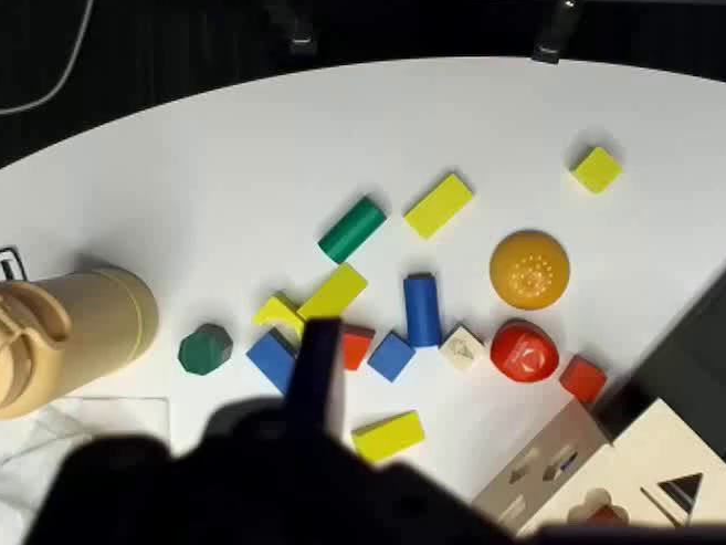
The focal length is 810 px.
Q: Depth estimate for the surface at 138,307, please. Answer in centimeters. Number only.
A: 71.9
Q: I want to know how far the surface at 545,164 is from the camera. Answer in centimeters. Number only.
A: 71.3
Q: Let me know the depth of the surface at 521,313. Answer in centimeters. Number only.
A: 72.3
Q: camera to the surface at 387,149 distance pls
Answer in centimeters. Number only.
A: 72.7
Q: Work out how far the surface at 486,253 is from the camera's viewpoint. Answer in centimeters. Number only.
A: 72.3
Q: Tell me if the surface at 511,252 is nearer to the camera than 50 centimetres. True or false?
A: False
